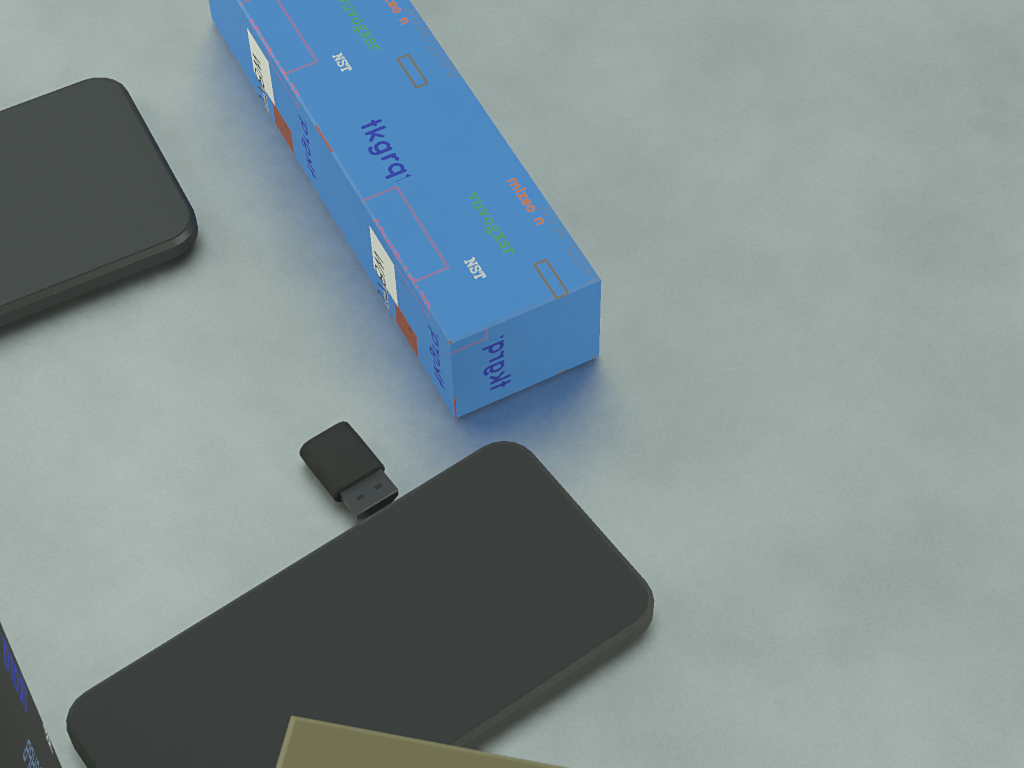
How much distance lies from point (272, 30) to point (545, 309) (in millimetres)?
134

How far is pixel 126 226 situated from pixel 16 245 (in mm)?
33

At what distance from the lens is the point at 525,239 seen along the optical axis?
63.2 cm

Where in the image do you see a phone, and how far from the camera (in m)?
(386, 629), 0.595 m

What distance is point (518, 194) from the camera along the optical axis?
64.1 cm

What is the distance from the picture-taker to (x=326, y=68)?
671 millimetres

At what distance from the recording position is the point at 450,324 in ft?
2.02

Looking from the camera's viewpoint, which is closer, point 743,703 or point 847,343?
point 743,703

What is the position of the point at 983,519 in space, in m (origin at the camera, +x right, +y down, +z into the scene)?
(0.132, 0.038, 0.621)

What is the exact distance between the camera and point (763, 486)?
2.062 ft

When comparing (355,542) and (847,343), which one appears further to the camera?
(847,343)

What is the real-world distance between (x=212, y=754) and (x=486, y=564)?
90 mm

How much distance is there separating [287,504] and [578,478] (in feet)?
0.27

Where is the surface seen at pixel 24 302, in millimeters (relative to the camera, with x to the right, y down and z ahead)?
(-145, -24, 661)

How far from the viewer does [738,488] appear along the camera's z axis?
0.63 m

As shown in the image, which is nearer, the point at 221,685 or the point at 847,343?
the point at 221,685

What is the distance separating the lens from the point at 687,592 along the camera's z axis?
0.61 meters

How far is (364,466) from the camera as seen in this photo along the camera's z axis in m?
0.62
